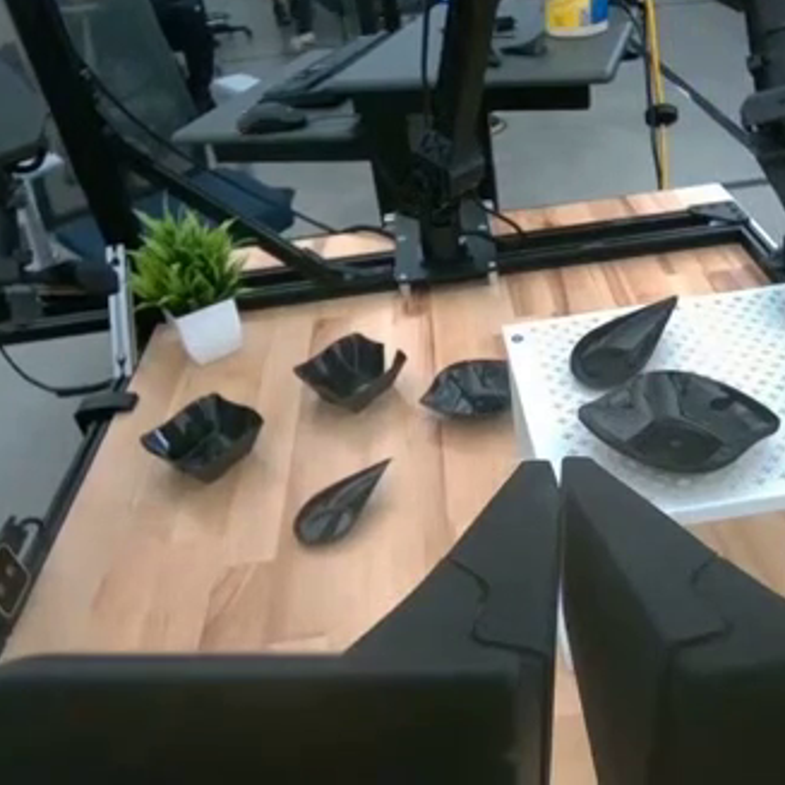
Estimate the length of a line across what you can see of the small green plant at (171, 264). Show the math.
Physical size: about 10.6 cm
Opposite edges: (133, 264), (241, 264)
Size in the image = 241 - 133 = 108 px
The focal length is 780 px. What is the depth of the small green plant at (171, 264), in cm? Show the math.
Depth = focal length * physical size / size in the image = 780 * 10.6 / 108 = 76.6 cm
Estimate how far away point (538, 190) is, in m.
3.102
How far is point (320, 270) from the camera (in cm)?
93.2
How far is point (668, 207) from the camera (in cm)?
104.0
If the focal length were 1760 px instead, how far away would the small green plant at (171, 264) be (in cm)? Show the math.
Depth = focal length * physical size / size in the image = 1760 * 10.6 / 108 = 172.7 cm
